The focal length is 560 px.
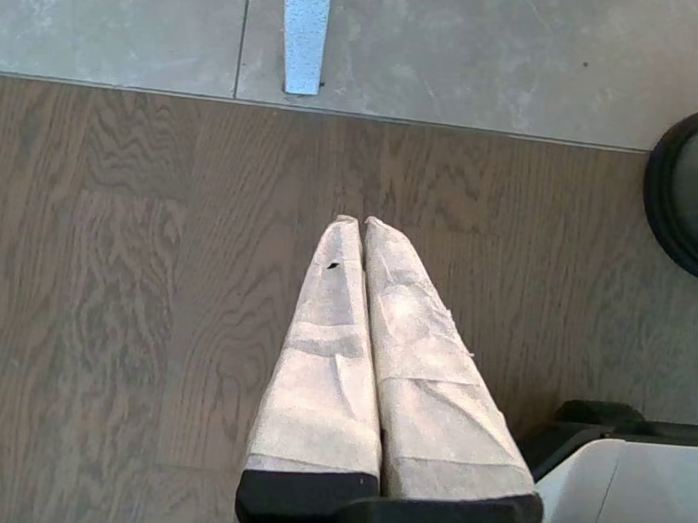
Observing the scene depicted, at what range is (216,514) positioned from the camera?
0.63 m

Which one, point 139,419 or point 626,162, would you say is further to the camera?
point 626,162

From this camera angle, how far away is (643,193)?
0.73m

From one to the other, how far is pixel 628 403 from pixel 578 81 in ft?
1.35

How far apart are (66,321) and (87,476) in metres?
0.18

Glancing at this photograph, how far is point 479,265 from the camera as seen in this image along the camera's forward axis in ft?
2.29

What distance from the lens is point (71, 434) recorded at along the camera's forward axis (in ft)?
2.03

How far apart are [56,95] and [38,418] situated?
39.2 cm

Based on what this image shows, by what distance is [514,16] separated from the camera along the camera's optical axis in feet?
2.42

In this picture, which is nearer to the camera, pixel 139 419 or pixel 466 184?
pixel 139 419

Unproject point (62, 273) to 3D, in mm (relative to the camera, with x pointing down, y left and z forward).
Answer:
(14, 342, 634)

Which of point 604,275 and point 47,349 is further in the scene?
point 604,275

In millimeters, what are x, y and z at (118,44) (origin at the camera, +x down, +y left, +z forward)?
(-273, 290, 674)

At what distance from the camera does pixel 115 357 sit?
24.85 inches

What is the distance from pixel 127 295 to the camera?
25.20 inches

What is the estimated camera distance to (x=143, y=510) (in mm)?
620

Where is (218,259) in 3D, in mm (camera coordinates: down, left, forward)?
(-2, 159, 659)

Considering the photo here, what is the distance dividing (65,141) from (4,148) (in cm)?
7.4

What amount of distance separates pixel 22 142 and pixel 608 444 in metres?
0.69

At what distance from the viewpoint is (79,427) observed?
62.0 centimetres

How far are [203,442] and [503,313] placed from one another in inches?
15.49
